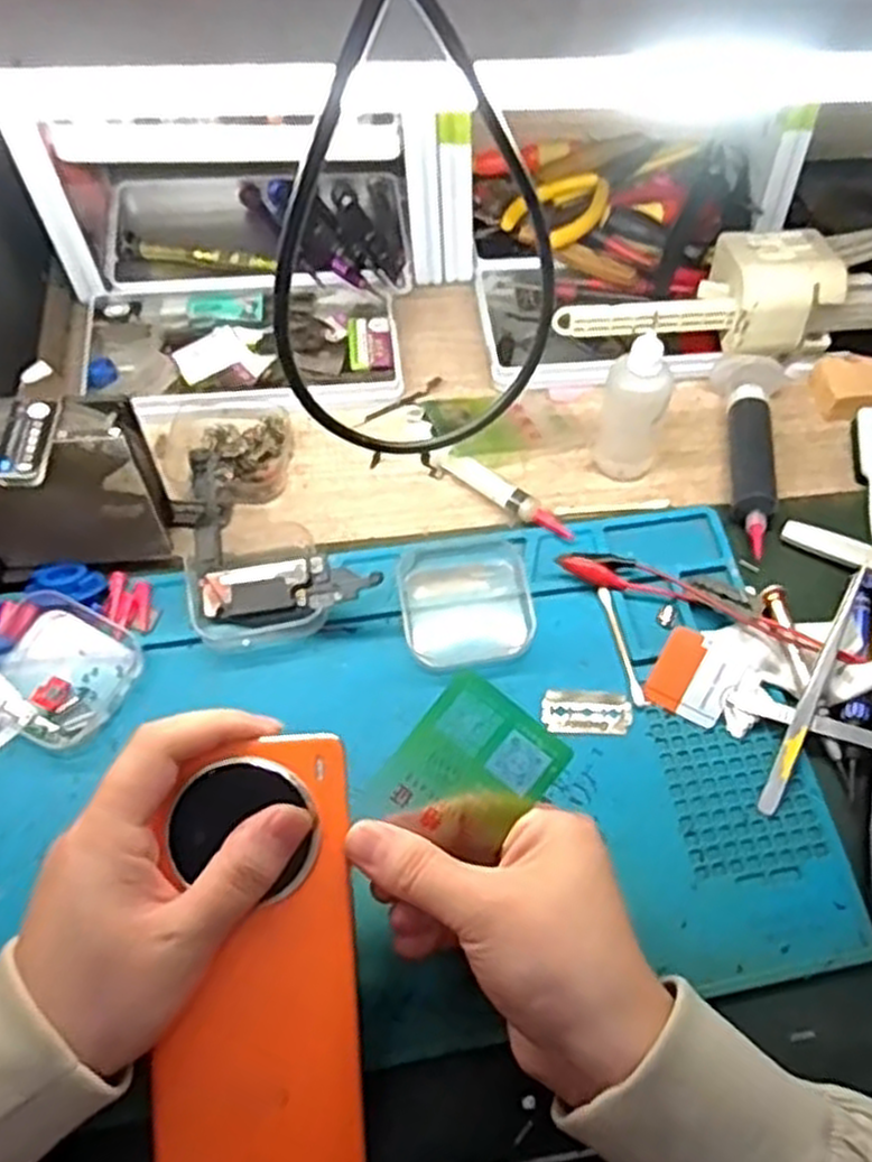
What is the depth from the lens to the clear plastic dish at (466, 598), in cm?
43.9
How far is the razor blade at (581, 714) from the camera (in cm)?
42.0
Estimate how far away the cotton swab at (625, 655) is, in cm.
43.8
